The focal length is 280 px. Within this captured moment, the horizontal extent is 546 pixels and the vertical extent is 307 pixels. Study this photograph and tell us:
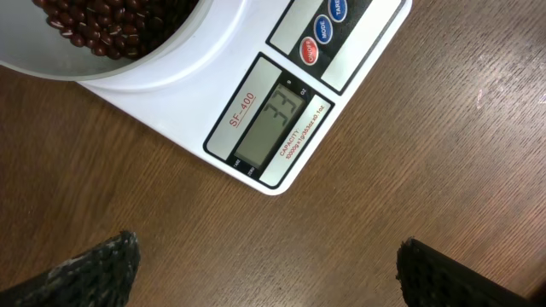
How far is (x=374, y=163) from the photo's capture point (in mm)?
196

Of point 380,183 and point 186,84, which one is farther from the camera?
point 380,183

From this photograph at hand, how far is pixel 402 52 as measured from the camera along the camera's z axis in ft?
0.593

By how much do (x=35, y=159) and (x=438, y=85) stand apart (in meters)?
0.287

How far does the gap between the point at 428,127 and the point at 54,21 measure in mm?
227

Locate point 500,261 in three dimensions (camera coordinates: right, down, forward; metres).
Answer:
(0.175, 0.083, 0.212)

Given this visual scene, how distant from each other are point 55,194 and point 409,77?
0.867ft

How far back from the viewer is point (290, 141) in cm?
17.6

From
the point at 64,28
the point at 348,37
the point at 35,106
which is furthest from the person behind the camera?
the point at 35,106

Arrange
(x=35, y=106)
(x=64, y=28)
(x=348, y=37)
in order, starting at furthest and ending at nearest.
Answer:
(x=35, y=106) > (x=348, y=37) > (x=64, y=28)

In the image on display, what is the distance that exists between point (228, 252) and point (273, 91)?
0.126 meters

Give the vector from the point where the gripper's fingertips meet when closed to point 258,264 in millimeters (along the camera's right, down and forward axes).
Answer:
(-11, 51, 117)

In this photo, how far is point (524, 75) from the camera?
18.4 cm

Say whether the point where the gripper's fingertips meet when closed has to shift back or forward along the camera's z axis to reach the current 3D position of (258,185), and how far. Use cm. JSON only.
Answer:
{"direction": "forward", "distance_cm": 8.6}

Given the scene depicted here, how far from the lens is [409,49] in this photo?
0.181 metres

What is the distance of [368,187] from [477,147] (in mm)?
81

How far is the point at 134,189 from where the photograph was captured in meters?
0.200

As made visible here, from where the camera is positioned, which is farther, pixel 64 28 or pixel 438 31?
pixel 438 31

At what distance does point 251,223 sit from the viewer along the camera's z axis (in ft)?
0.675

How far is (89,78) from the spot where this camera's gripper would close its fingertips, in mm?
90

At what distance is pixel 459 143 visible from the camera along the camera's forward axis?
193mm

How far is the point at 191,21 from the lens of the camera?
0.115 meters

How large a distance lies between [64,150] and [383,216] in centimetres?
23.5

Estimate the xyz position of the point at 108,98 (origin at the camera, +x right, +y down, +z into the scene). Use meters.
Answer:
(-0.098, -0.033, 0.163)

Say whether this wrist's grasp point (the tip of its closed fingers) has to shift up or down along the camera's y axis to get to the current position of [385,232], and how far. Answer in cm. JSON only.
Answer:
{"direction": "down", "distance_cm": 2.5}

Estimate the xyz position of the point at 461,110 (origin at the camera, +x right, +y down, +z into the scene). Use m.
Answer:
(0.129, -0.030, 0.189)

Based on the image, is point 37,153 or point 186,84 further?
point 37,153
